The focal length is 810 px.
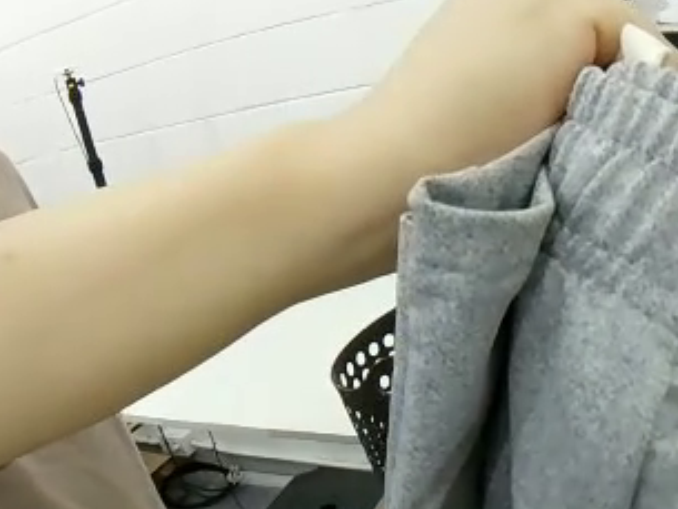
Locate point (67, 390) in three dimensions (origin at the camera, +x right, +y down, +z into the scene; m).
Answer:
(-0.088, 0.042, 0.248)

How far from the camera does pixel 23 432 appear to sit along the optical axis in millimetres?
256

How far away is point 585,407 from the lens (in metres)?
0.153

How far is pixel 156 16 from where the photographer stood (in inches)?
79.05

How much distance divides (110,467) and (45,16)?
1.874 metres

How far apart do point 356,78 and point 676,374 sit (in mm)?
1744

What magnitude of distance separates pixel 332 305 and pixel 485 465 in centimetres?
131.9

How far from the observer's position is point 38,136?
234.1cm

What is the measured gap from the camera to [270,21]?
187.5 centimetres

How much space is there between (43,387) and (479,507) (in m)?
0.148

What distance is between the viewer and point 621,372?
151mm

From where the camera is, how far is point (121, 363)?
246 mm

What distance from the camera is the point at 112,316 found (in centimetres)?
24.1

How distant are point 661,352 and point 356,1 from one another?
1.724 metres

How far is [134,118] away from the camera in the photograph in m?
2.157

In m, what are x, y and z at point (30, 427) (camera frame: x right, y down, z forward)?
(-0.106, 0.056, 0.256)

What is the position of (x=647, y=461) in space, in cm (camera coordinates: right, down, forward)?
(5.8, 3.8, 14.1)
